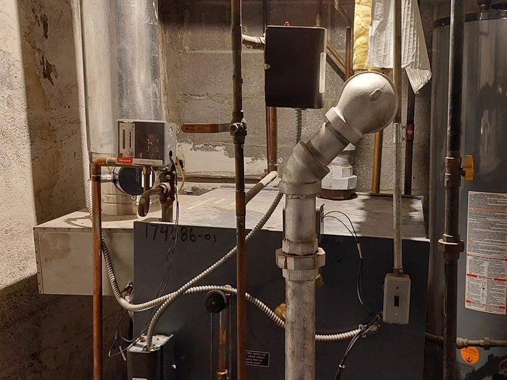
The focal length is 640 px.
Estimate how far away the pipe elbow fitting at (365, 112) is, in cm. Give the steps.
Edges: (333, 130), (391, 80)
Actual span ~ 14.7 cm
Span in the image = sqrt((391 - 333)**2 + (130 - 80)**2) = 77 px
Depth = focal length * actual span / span in the image = 640 * 14.7 / 77 = 122.2 cm
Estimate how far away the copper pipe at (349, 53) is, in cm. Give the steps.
Edges: (349, 25), (348, 78)
Actual span ~ 19.0 cm
Span in the image = sqrt((349 - 348)**2 + (78 - 25)**2) = 53 px
Depth = focal length * actual span / span in the image = 640 * 19.0 / 53 = 229.4 cm
